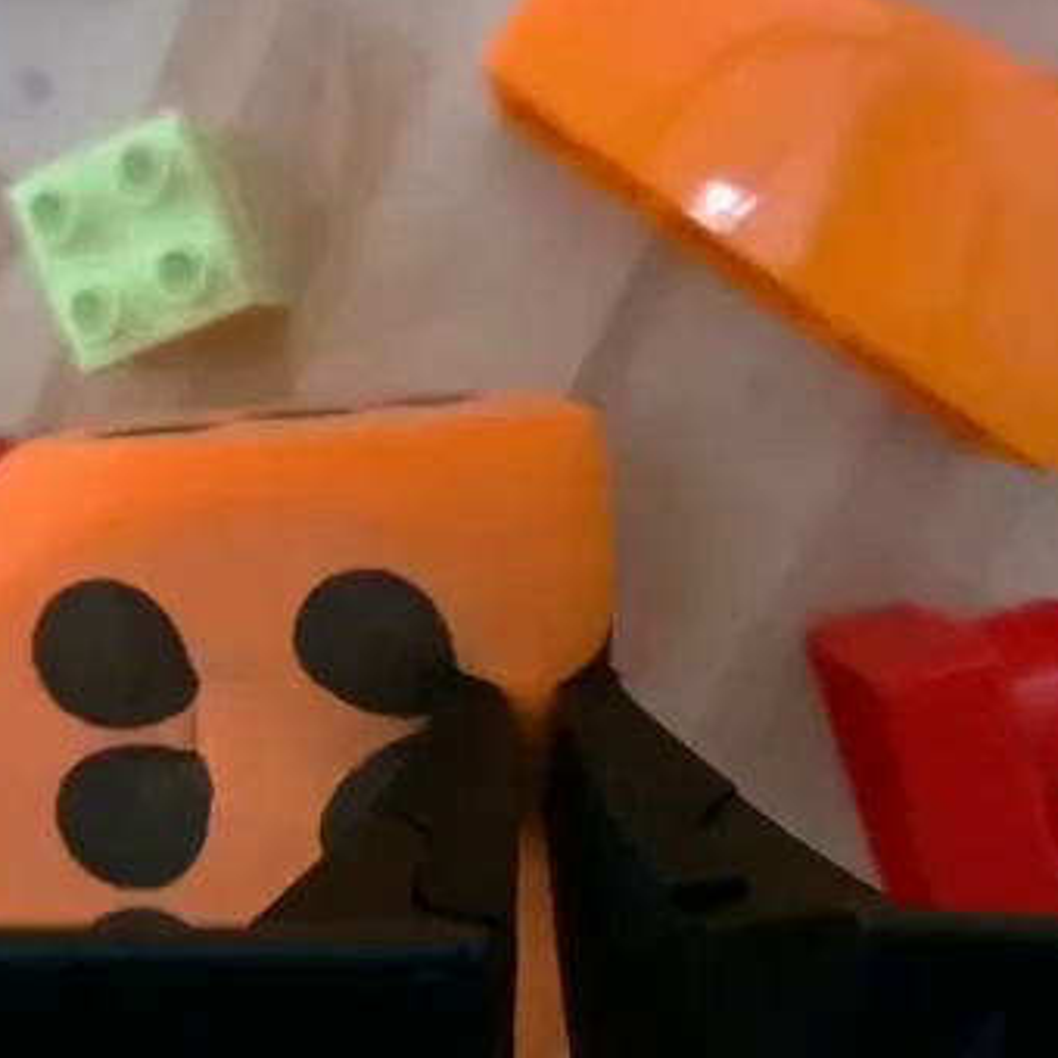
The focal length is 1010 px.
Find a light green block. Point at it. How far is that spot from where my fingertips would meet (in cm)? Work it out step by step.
Where the fingertips would meet: pixel (510, 713), depth ≈ 11.0 cm
Light green block: pixel (135, 244), depth ≈ 15.4 cm
Ahead = object depth - fingertip depth = 15.4 - 11.0 = 4.4 cm
Right of the fingertips ≈ -5.3 cm
Down from the fingertips ≈ -6.4 cm
Total distance = sqrt(ahead^2 + right^2 + down^2) = sqrt(4.4^2 + (-5.3)^2 + (-6.4)^2) = 9.4 cm
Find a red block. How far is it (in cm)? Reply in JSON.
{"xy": [984, 742], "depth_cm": 13.7}
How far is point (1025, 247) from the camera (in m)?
0.122
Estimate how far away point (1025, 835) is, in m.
0.139
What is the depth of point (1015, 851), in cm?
13.9
